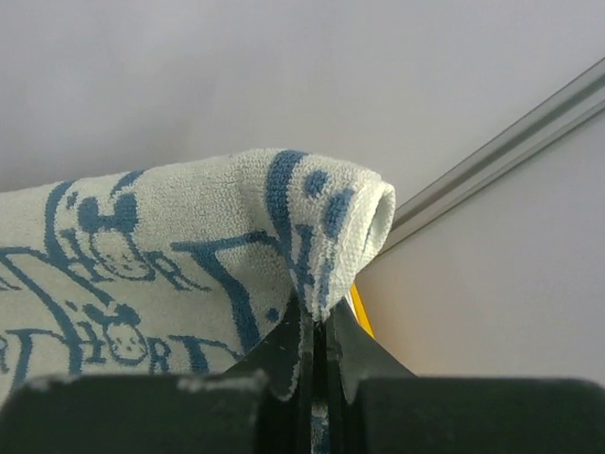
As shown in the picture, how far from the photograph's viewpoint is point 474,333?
432mm

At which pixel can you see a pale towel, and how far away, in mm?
(134, 260), 149 mm

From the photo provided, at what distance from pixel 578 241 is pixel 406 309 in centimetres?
20.5

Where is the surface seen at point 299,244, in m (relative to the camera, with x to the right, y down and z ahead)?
(-0.001, 0.005, 0.121)

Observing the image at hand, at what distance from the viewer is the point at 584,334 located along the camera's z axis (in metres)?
0.349

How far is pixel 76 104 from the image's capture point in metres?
0.222

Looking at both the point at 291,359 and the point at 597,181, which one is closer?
the point at 291,359

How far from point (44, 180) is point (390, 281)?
0.378 metres

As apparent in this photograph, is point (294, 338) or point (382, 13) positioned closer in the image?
point (294, 338)

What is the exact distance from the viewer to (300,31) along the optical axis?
0.219 m

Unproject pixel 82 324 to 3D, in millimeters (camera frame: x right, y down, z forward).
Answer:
(-89, 40, 177)

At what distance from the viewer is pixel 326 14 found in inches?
8.42

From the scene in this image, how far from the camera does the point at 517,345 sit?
39.6 centimetres

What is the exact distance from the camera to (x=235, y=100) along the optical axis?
0.252m

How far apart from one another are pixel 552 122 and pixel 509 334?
0.198 m

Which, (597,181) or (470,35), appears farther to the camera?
(597,181)

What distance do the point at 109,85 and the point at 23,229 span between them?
0.089 metres

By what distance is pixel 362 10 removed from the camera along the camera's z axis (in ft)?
0.711
